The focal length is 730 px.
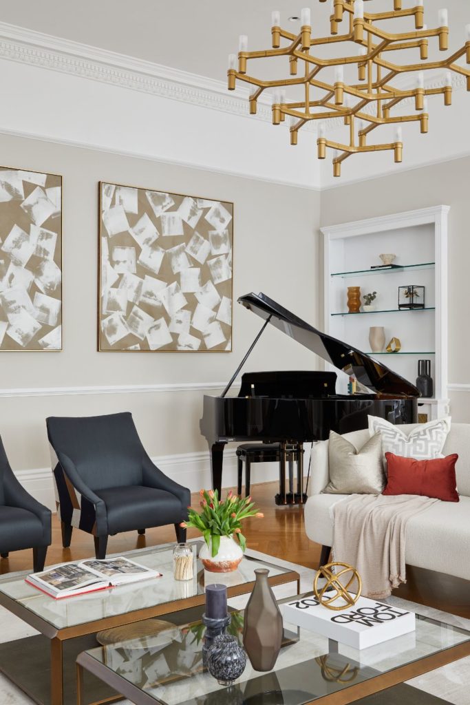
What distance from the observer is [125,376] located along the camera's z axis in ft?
20.7

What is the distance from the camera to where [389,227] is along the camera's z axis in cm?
695

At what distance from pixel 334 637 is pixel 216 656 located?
18.3 inches

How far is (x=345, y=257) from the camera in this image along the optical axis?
25.1ft

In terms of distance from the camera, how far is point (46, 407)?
5883mm

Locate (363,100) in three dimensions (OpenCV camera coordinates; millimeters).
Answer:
(592, -1160, 3375)

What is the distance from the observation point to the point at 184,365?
669 centimetres

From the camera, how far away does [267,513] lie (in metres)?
5.84

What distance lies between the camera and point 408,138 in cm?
678

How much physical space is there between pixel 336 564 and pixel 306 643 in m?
0.28

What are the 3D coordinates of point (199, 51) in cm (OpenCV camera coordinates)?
(-29, -245, 598)

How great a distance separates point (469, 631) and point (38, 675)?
5.42 ft

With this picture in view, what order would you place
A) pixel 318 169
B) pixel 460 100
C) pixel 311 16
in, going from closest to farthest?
pixel 311 16 < pixel 460 100 < pixel 318 169

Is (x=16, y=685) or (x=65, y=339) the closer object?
(x=16, y=685)

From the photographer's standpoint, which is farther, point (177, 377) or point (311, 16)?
point (177, 377)

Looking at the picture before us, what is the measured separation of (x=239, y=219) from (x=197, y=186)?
54 centimetres

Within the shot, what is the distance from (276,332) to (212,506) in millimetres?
4624

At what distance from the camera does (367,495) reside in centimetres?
418

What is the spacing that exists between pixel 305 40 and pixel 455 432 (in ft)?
7.97

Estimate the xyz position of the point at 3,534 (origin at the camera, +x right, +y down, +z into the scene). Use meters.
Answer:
(-1.25, 0.98, 3.94)

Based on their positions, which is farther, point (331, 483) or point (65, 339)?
point (65, 339)

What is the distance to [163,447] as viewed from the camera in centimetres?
657

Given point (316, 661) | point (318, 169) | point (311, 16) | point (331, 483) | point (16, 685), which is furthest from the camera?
point (318, 169)
